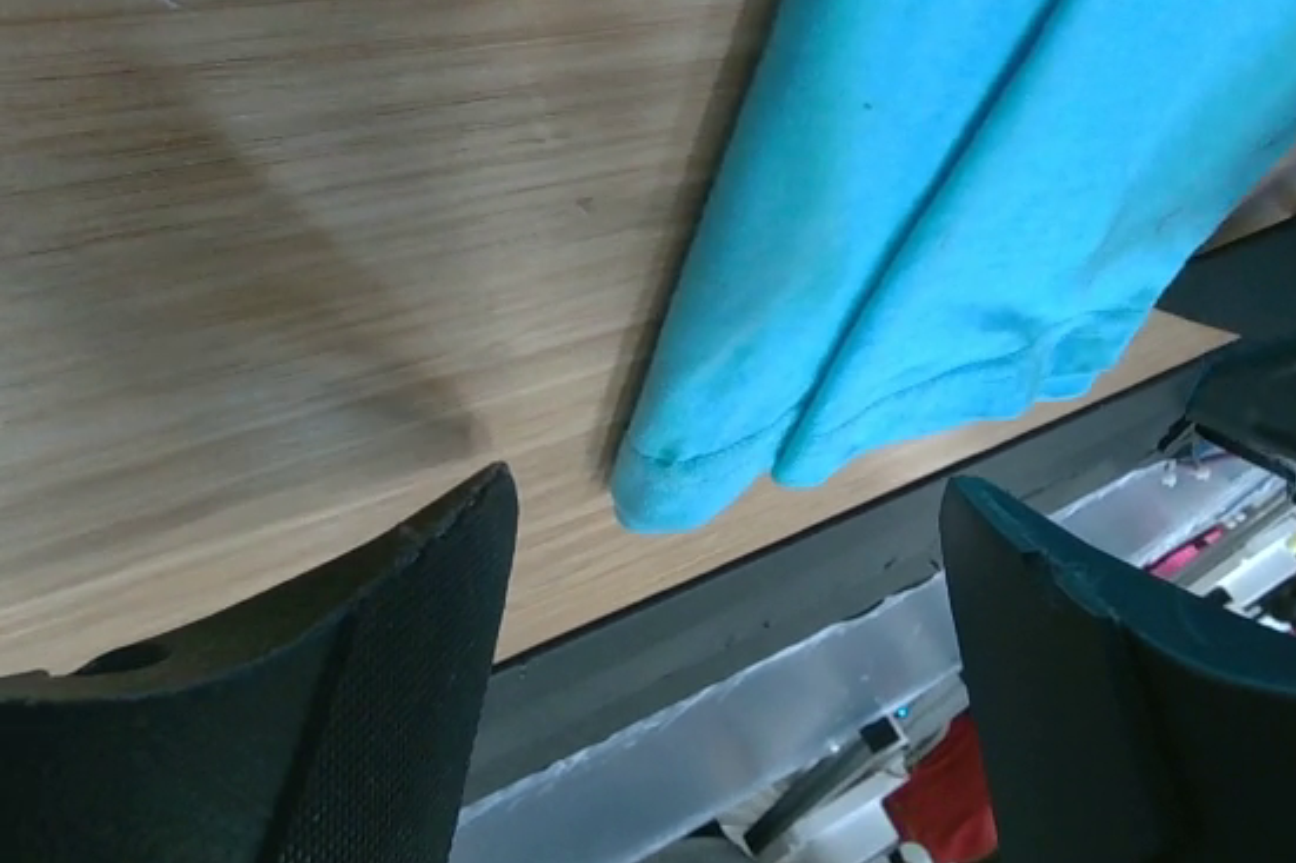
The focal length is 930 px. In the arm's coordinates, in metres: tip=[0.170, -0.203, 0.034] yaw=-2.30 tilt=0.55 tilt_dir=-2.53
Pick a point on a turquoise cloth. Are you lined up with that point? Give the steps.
Turquoise cloth: pixel (1069, 17)
Spot straight below the gripper: (684, 406)
Offset right in the image ≈ 0.065 m
Offset up in the image ≈ 0.053 m
Image right, in the arm's axes = (cos(yaw), sin(yaw)) = (cos(-2.30), sin(-2.30)) = (-0.666, -0.746)
Image up, in the arm's axes = (-sin(yaw), cos(yaw)) = (0.746, -0.666)
Move = offset right × image right + offset up × image up = 0.065 × (-0.666, -0.746) + 0.053 × (0.746, -0.666) = (-0.004, -0.084) m
New position = tip + move = (0.170, -0.203) + (-0.004, -0.084) = (0.166, -0.287) m
Distance to move = √((-0.004)² + (-0.084)²) = 0.084 m
Lined up (within 0.02 m)? 0.084 ≥ 0.02, so no
